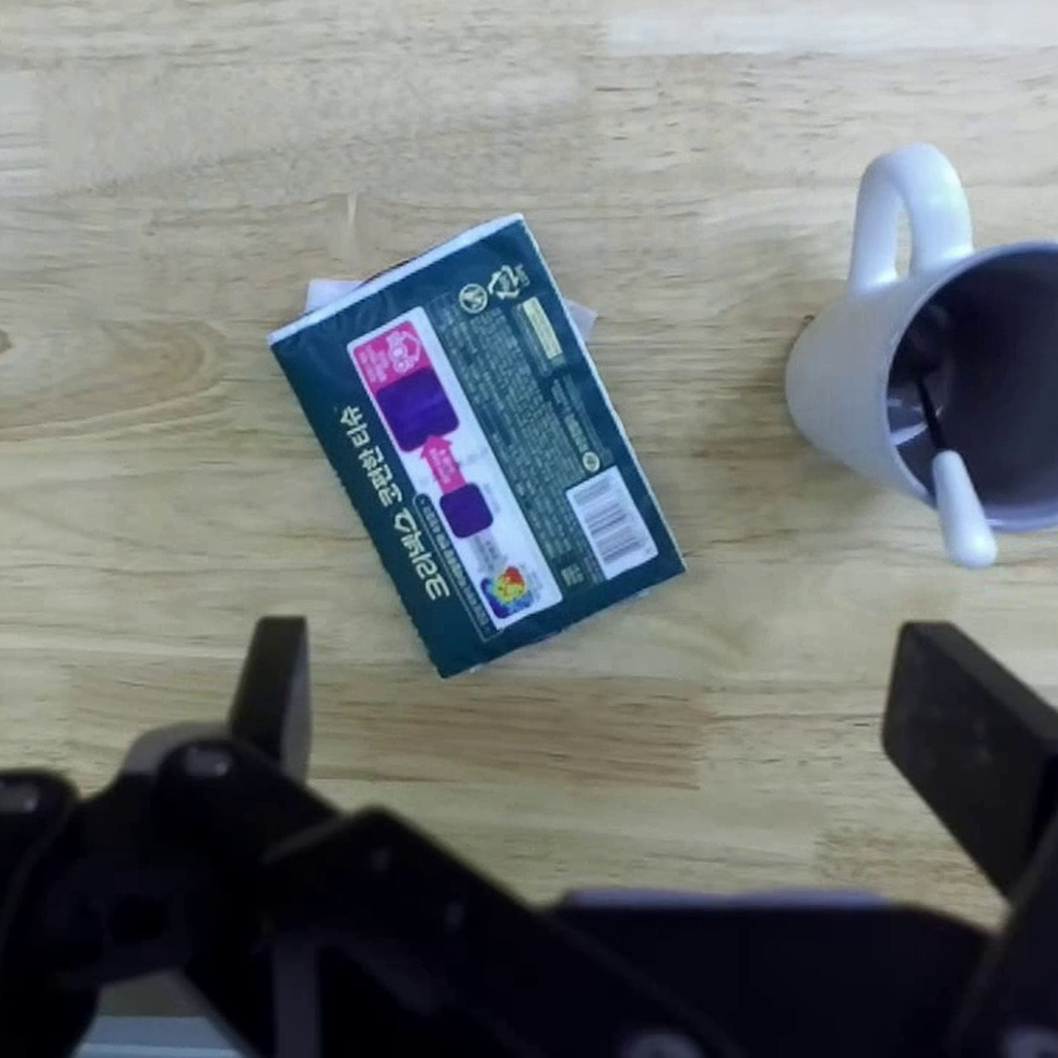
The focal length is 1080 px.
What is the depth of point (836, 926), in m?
0.094
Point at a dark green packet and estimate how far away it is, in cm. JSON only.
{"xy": [472, 443], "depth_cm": 42.6}
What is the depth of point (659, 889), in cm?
48.5
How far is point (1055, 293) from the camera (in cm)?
33.7
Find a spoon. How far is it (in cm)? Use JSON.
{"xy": [963, 509], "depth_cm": 29.9}
